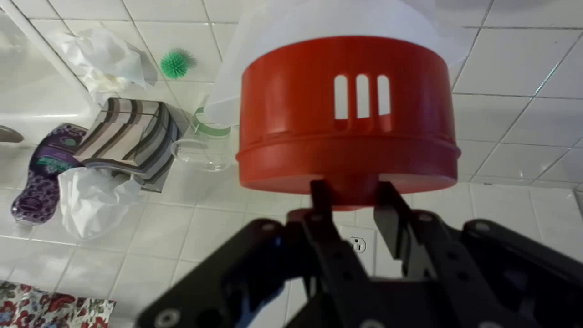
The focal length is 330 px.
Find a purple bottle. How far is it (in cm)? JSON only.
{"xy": [46, 176], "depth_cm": 65.6}
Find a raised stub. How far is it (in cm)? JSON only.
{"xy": [352, 200], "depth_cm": 15.0}
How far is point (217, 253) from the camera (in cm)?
10.5
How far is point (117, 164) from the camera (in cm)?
55.1
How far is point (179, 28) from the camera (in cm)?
46.1
